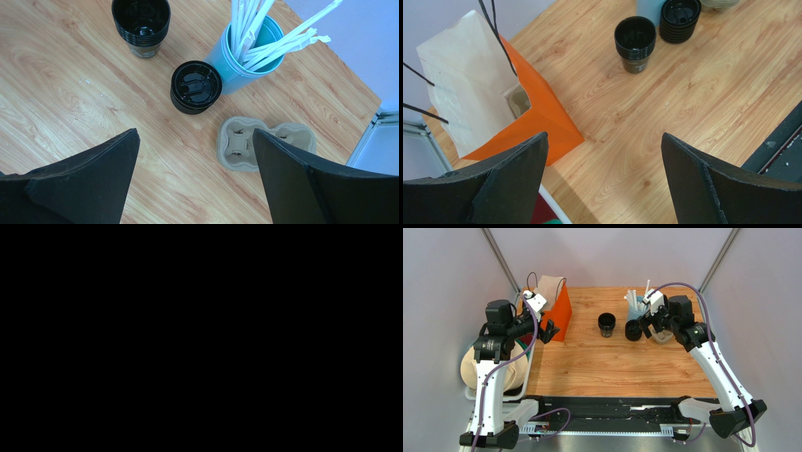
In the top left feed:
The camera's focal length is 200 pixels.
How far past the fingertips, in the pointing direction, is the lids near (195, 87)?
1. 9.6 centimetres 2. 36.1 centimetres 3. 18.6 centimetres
3. 18.6 centimetres
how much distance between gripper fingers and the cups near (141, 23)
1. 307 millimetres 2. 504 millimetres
1. 307 millimetres
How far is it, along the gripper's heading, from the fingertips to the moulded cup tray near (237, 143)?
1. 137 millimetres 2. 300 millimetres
1. 137 millimetres
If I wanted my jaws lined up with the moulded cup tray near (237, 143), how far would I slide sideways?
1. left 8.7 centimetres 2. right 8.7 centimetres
2. right 8.7 centimetres
